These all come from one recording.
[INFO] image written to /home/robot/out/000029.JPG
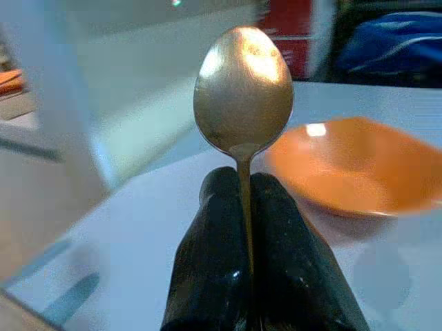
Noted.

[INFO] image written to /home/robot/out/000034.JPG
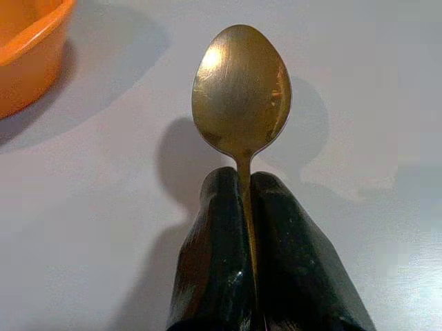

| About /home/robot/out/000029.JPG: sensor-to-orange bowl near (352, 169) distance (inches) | 12.4 |
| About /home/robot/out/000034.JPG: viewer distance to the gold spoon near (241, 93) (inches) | 4.4 |
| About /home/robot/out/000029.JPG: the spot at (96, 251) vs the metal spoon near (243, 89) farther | spot at (96, 251) |
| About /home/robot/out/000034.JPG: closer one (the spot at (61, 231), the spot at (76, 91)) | spot at (61, 231) |
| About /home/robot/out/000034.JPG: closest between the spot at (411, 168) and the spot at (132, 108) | spot at (411, 168) |
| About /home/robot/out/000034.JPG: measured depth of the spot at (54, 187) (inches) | 6.1 |
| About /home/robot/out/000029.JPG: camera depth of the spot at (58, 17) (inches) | 11.3 |
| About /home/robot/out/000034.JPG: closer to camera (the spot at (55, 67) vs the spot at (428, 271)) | spot at (428, 271) |
